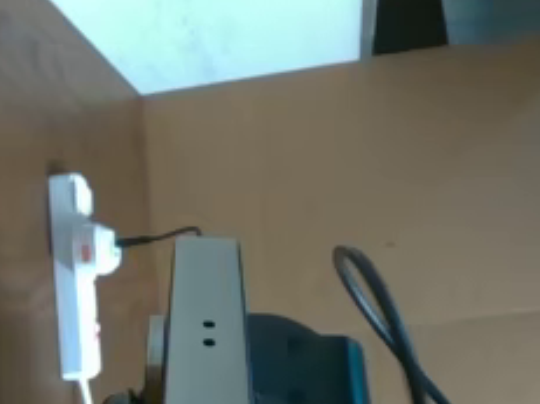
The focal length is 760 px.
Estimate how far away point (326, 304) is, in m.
1.126
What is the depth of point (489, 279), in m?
1.087
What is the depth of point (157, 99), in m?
1.256
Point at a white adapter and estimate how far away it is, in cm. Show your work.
Position in the image: (85, 248)
Edges: (79, 175), (96, 375)
Size in the image = √((96 - 79)² + (375 - 175)²) = 201 px
Real size ≈ 21.0 cm
Depth = focal length · real size / size in the image = 760 · 21.0 / 201 = 79.4 cm
